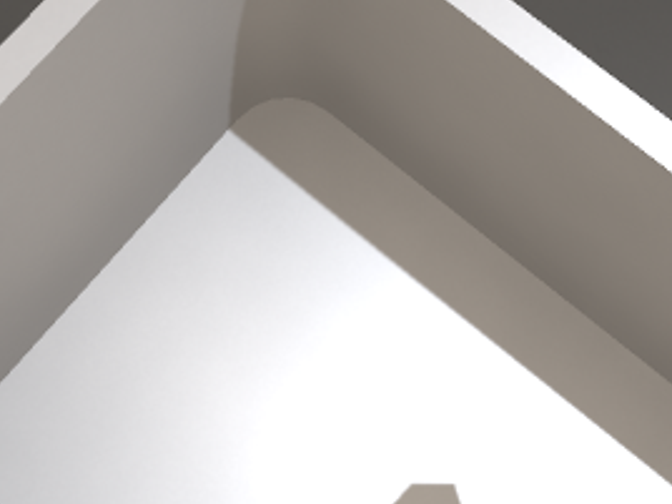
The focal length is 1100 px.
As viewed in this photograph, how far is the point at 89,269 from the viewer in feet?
0.592

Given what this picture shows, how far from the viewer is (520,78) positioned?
0.126 meters

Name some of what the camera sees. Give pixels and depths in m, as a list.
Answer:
- bin [394,435]: 0.179 m

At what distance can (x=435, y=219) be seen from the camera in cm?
18.7

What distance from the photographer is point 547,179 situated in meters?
0.146

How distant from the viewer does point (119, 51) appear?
0.136m
